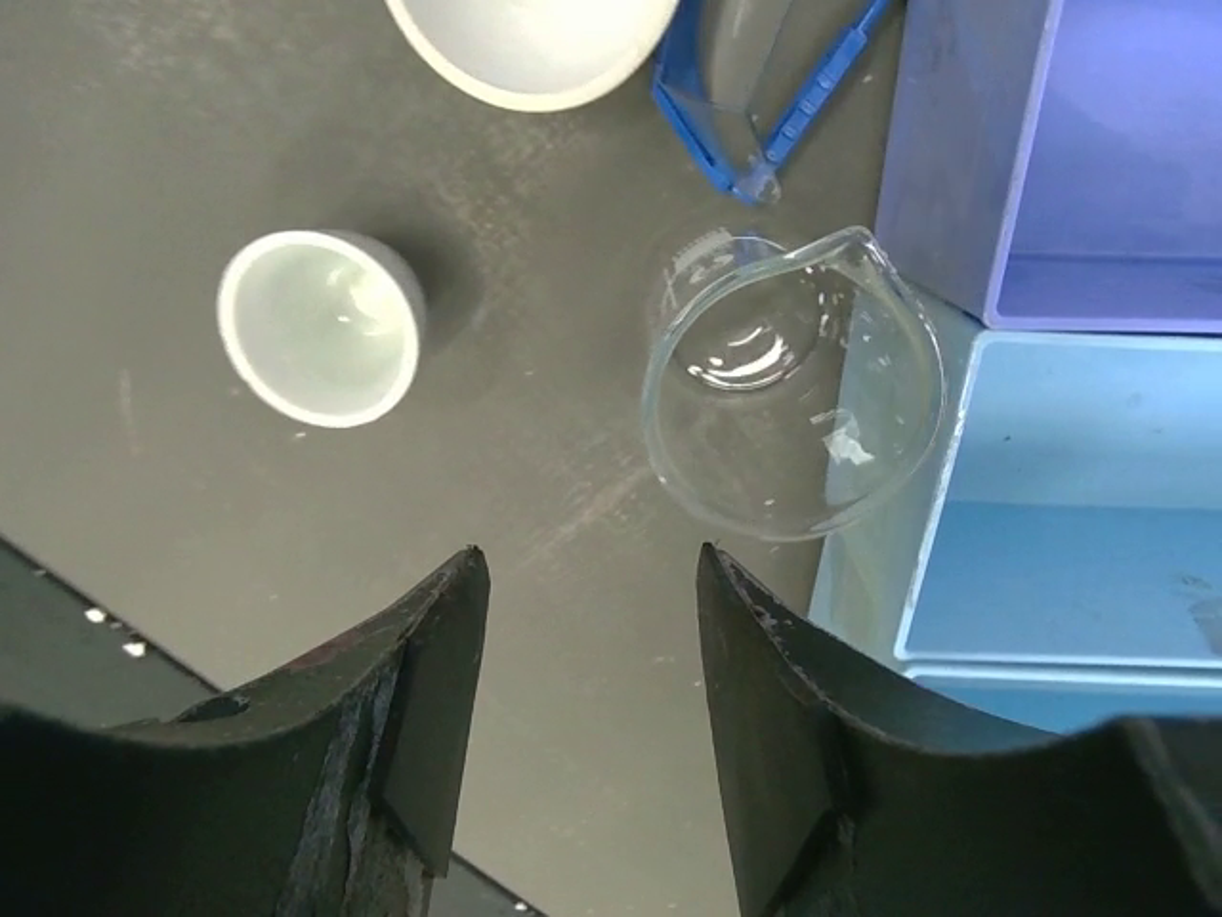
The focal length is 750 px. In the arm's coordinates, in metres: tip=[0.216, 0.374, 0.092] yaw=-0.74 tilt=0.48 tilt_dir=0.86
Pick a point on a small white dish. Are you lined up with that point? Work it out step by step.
Small white dish: at (319, 310)
Where the gripper would land: (598, 431)
Offset right in the picture ≈ -0.072 m
Offset up in the picture ≈ 0.037 m
Picture right, in the arm's axes = (cos(yaw), sin(yaw)) = (cos(-0.74), sin(-0.74)) = (0.738, -0.674)
Picture up, in the arm's axes = (-sin(yaw), cos(yaw)) = (0.674, 0.738)
Move = offset right * picture right + offset up * picture up = -0.072 * (0.738, -0.674) + 0.037 * (0.674, 0.738) = (-0.028, 0.076) m
New position = tip + move = (0.216, 0.374) + (-0.028, 0.076) = (0.188, 0.450) m
Length of the move = sqrt((-0.028)^2 + 0.076^2) = 0.081 m
Lined up (within 0.02 m)? 0.081 >= 0.02, so no
